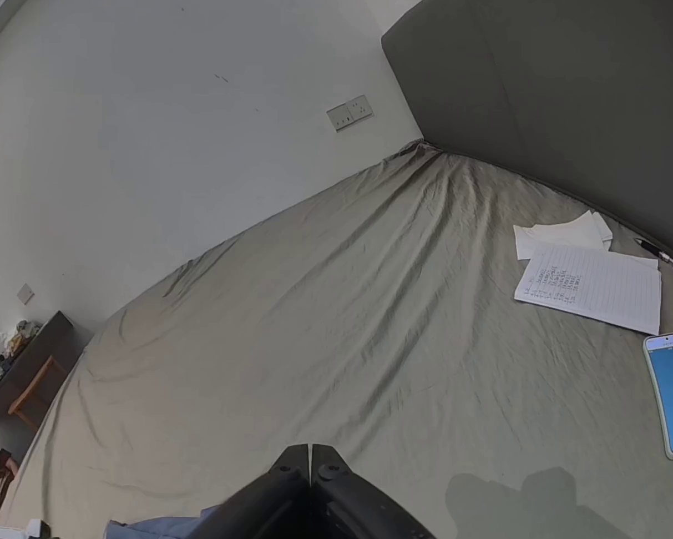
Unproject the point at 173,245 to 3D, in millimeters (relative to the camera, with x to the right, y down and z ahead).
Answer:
(-793, -137, 1409)

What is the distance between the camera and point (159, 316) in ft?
3.411

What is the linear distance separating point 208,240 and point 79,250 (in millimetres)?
780

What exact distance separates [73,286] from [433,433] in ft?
6.530

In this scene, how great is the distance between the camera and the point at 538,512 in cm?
18.5

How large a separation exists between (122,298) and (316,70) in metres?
1.519

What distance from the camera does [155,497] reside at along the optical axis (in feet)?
1.182

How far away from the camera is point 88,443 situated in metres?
0.567

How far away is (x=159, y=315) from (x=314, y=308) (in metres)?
0.761

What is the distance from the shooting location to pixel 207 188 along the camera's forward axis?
1.313 metres

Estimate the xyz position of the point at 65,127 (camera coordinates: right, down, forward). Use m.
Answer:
(-1.267, -0.743, 1.049)

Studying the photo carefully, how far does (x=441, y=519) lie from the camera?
0.221 metres

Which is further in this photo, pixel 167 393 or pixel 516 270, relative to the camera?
pixel 167 393

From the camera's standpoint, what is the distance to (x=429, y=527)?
0.220 meters

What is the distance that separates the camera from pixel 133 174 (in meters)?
1.227

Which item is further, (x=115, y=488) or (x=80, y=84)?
(x=80, y=84)

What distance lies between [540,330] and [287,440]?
0.366m

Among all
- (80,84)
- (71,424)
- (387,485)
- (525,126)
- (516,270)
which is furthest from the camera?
(80,84)

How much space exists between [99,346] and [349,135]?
1499 millimetres

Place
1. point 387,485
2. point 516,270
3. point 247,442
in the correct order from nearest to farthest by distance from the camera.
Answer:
point 387,485 → point 247,442 → point 516,270

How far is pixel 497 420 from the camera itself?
28.2cm

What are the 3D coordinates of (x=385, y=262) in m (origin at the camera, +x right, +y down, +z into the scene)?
(0.102, -0.016, 0.644)

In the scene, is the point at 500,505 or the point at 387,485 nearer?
the point at 500,505
